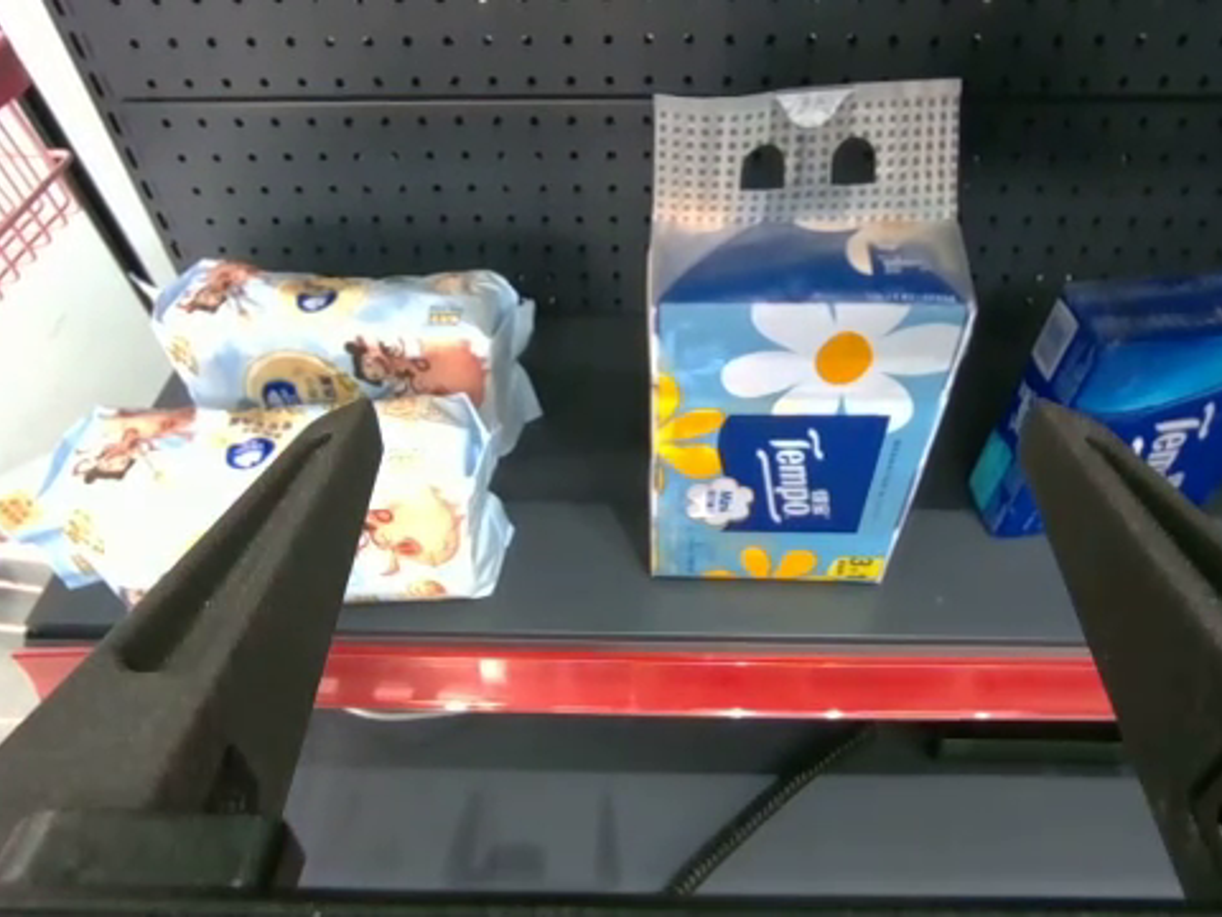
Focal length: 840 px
### Would the wipes pack at (281,340) mostly fit inside a crop of the image's right half?
no

### After a left-right flip of the image, is the red edge strip at (630,683) to the left or right of the wipes pack at (281,340)?
left

